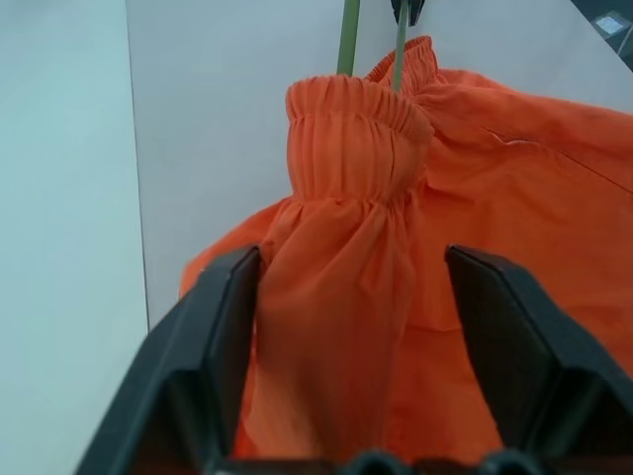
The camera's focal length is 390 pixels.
Prompt: Camera-to-spot at <275, 264> range, in m? Format: JSON
Response: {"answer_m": 0.087}

Prompt: How far does the camera sit from the spot at <144, 158>, in m? Format: JSON
Response: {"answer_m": 0.355}

Prompt: What is the depth value of the spot at <500, 93>, in m? Format: JSON
Response: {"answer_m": 0.218}

Prompt: Find the distance between the spot at <611, 57> and the camera. I need it in m. Format: JSON
Response: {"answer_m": 0.250}

Prompt: What's the camera's distance to the spot at <256, 278>, in m? Format: JSON
Response: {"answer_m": 0.088}

